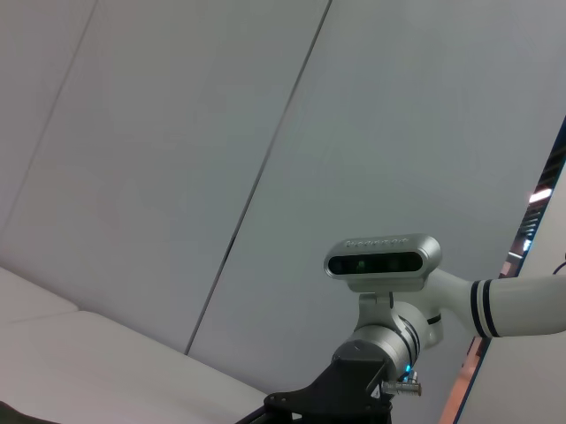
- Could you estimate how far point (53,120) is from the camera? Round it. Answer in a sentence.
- Point (53,120) appears at a camera distance of 37 inches.
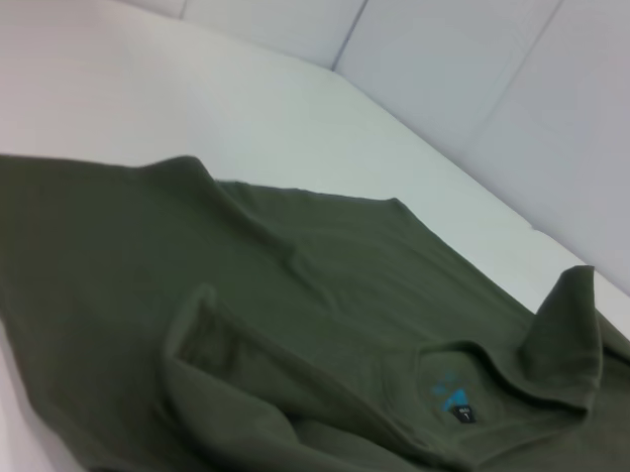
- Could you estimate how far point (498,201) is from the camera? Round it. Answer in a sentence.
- Point (498,201) appears at a camera distance of 41 inches.
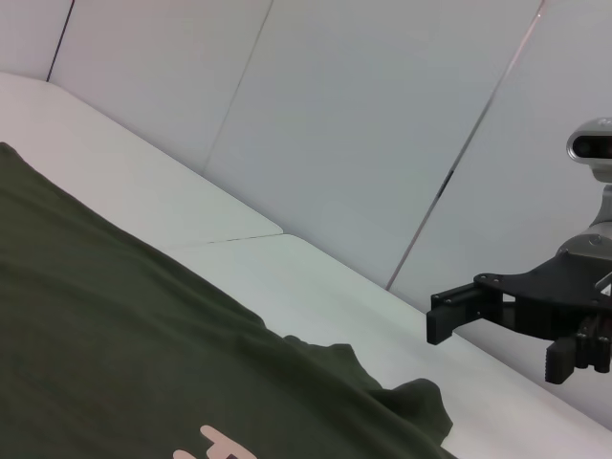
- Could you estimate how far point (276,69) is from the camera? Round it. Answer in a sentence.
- Point (276,69) appears at a camera distance of 38 inches.
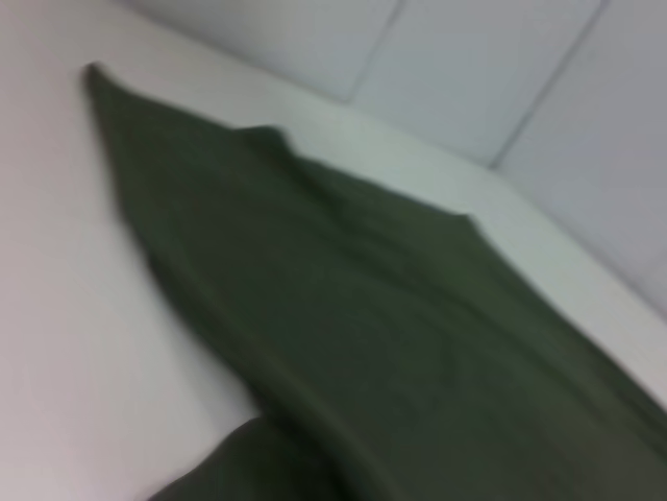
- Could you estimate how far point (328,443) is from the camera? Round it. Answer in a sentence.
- Point (328,443) appears at a camera distance of 13 inches.
